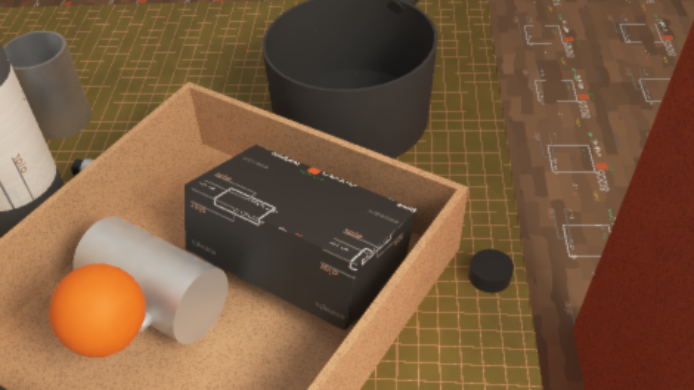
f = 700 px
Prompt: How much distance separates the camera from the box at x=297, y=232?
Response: Approx. 53.2 centimeters

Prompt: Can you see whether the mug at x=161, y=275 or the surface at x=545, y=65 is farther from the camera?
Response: The surface at x=545, y=65

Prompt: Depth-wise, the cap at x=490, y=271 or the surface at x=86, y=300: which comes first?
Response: The surface at x=86, y=300

